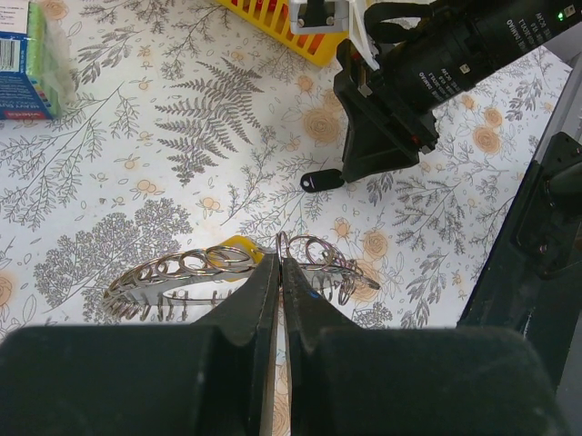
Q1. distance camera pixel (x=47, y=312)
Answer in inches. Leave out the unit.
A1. 10.9

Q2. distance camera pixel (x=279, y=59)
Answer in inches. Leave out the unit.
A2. 16.0

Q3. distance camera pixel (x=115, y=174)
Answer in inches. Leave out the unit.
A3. 12.7

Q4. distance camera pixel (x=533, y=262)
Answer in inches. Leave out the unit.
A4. 15.9

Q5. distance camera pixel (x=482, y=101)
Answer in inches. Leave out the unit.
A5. 18.4

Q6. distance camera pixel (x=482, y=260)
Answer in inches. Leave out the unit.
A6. 15.3

